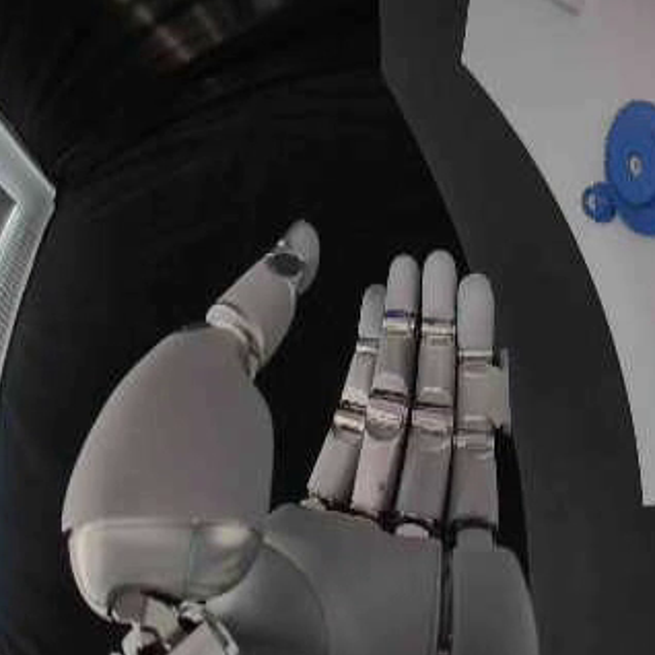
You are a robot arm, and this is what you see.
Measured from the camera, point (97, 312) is 28.9 inches away.
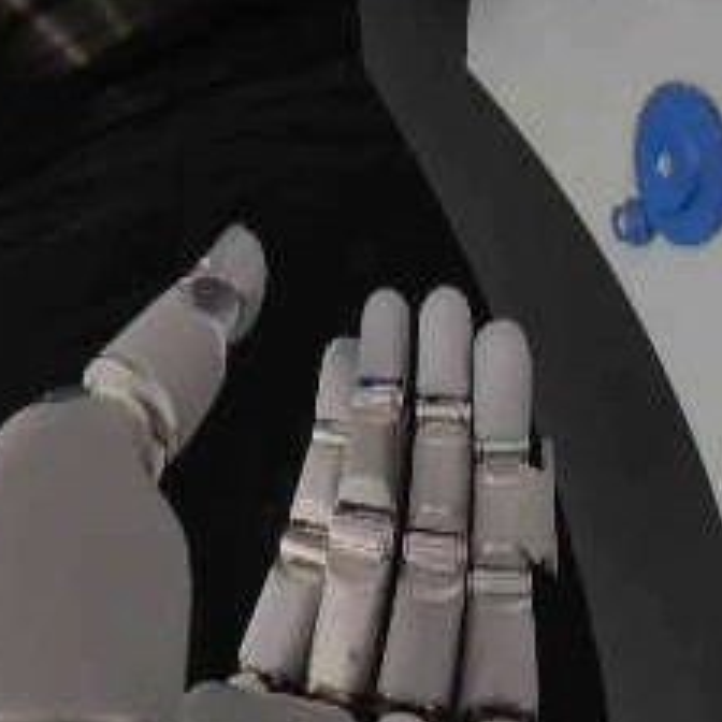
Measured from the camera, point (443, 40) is 17.2 inches away.
